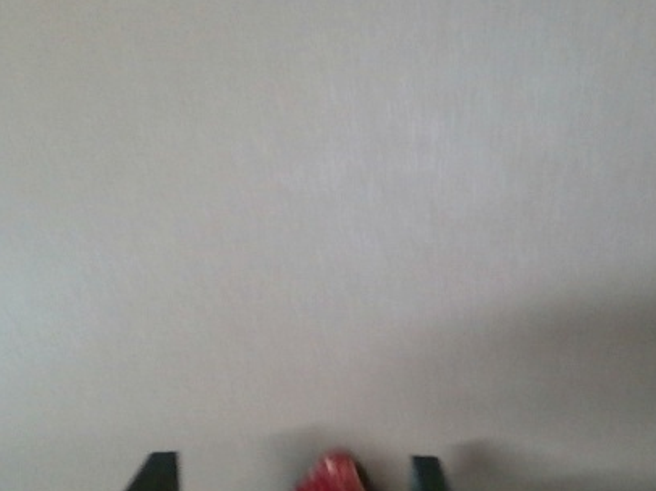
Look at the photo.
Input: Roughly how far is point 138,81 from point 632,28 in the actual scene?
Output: ~0.156 meters.
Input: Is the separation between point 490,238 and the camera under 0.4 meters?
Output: Yes.
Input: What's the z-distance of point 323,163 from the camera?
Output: ~0.193 meters.
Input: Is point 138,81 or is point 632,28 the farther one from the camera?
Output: Point 138,81.
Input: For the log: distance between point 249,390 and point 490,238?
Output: ~0.092 meters.
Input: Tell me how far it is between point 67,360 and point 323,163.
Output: ~0.127 meters.
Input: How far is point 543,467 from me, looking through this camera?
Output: ~0.170 meters.
